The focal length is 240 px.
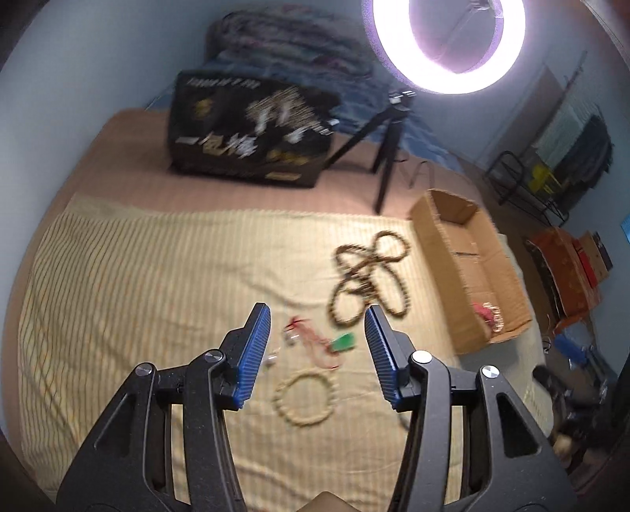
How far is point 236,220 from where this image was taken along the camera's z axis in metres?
0.29

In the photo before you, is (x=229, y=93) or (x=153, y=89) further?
(x=153, y=89)

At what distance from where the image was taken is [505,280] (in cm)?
33.7

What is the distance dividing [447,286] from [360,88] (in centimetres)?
99.0

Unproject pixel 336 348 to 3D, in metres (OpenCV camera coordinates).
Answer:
(0.022, 0.103, 0.236)

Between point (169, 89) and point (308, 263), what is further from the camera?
point (169, 89)

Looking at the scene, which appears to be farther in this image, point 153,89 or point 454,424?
point 153,89

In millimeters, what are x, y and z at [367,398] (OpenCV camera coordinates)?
(54, 155, 214)

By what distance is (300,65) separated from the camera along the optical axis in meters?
0.82

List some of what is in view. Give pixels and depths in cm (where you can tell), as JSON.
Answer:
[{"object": "cardboard box", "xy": [441, 252], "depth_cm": 30.7}, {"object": "green pendant", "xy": [341, 342], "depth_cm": 24.1}, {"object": "pale bead bracelet", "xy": [305, 398]}, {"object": "long brown bead necklace", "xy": [368, 276]}]

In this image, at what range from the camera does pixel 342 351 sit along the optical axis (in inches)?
9.34

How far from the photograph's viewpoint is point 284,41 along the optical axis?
719mm

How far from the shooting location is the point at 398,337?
0.09m

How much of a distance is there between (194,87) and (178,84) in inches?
0.97

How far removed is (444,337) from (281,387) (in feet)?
0.73

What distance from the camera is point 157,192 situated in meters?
0.28

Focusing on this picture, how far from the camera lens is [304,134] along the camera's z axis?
309 millimetres

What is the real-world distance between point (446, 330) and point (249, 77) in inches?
16.93
